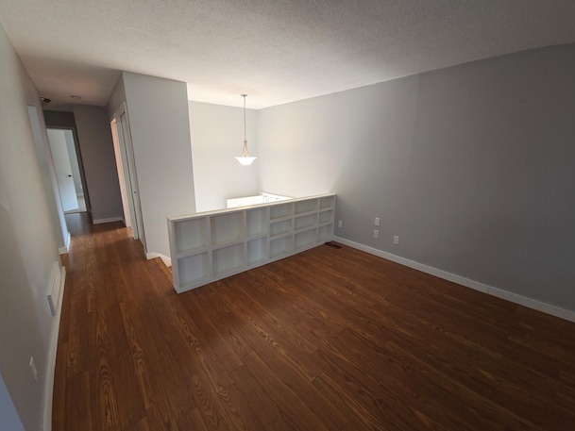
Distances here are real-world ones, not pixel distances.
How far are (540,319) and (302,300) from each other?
7.50ft

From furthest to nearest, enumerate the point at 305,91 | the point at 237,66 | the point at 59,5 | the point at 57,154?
the point at 57,154 → the point at 305,91 → the point at 237,66 → the point at 59,5

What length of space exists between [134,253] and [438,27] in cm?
447

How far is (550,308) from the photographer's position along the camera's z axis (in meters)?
2.33

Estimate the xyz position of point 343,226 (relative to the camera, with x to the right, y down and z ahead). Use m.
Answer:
(0.97, 0.20, 4.09)

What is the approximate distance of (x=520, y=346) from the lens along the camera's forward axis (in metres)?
1.95

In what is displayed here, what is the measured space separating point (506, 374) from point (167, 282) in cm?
324

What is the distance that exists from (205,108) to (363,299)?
4.69m

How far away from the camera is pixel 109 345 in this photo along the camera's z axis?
185 centimetres

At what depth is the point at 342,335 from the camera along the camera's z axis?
203 cm

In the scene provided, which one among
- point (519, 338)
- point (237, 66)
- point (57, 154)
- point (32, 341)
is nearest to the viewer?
point (32, 341)

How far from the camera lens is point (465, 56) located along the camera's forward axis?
7.73 feet

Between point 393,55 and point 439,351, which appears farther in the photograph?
point 393,55

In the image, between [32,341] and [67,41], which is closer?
[32,341]

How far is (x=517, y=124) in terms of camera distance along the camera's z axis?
2.31 m

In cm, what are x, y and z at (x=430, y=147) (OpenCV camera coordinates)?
(177, -85, 291)

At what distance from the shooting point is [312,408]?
1.43 m

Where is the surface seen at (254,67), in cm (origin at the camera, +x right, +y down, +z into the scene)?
(-39, -175, 275)

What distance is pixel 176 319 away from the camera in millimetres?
2163

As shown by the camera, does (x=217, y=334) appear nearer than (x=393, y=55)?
Yes

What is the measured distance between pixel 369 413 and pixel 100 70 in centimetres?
433

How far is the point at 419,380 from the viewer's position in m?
1.63

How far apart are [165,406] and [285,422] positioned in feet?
2.41
